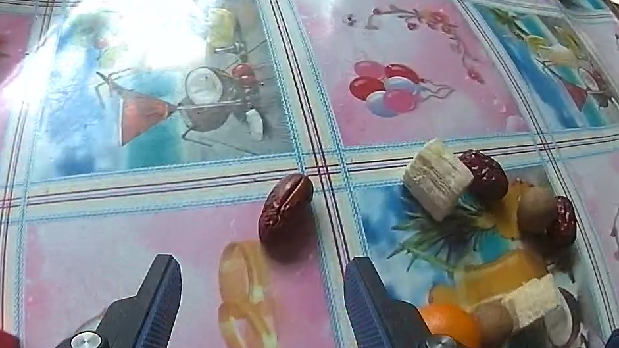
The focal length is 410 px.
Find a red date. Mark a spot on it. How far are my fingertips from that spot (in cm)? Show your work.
Where the fingertips would meet: at (260, 276), depth ≈ 13.1 cm
Red date: at (289, 199), depth ≈ 16.0 cm
Forward = object depth - fingertip depth = 16.0 - 13.1 = 2.9 cm
Right of the fingertips ≈ 1.2 cm
Down from the fingertips ≈ -2.3 cm
Total distance = √(forward² + right² + down²) = √(2.9² + 1.2² + (-2.3)²) = 3.9 cm
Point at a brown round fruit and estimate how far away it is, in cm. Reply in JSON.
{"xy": [537, 208], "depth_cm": 16.4}
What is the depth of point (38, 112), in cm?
19.1
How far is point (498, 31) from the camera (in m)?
0.257
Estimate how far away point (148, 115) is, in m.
0.193
